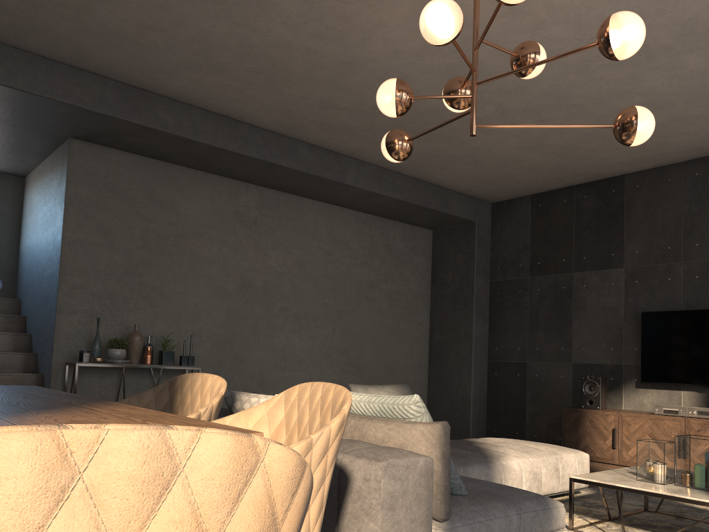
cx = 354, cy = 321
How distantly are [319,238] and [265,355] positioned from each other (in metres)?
1.51

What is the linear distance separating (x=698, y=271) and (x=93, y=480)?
6.57 metres

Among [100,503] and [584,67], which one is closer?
[100,503]

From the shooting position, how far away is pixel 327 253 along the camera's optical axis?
7.08 metres

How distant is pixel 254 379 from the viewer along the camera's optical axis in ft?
21.0

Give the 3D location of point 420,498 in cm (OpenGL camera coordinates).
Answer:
(22, -60, -207)

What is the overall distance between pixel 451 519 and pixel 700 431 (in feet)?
13.3

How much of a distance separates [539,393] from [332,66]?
4445 mm

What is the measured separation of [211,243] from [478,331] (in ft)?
11.4

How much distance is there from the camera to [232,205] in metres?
6.30

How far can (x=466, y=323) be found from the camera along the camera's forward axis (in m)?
7.68

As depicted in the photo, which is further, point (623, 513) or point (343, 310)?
point (343, 310)

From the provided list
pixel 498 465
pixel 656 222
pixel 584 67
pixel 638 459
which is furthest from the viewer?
pixel 656 222

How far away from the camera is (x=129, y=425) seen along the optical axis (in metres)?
0.39

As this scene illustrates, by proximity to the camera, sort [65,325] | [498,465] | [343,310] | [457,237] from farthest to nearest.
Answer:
[457,237]
[343,310]
[65,325]
[498,465]

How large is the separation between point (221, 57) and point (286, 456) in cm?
451

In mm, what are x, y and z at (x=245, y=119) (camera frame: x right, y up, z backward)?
(-982, 1824, -5506)

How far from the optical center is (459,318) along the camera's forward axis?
7769 millimetres

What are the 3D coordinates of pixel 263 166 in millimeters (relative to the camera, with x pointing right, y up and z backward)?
(-874, 1491, -5868)

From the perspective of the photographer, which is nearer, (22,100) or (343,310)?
(22,100)

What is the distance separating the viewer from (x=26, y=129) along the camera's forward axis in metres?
5.16

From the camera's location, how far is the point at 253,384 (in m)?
6.39

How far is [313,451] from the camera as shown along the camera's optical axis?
1258 millimetres
